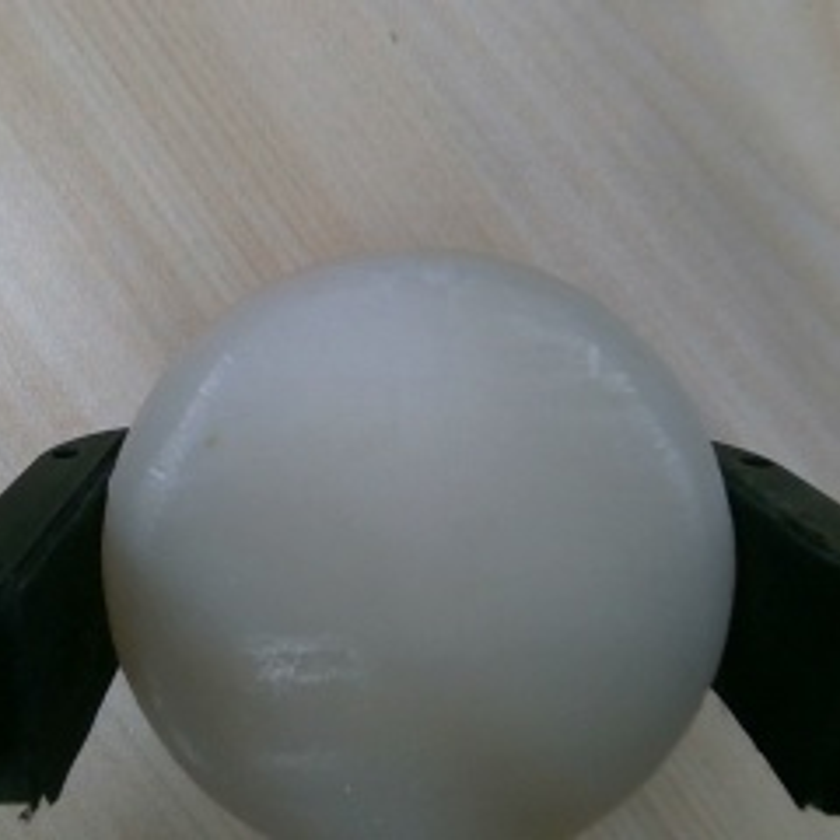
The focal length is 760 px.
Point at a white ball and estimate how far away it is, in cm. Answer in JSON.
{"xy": [421, 540], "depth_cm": 7.2}
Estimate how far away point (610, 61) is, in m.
0.128
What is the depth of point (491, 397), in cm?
7.2
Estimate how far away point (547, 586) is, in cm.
7.2
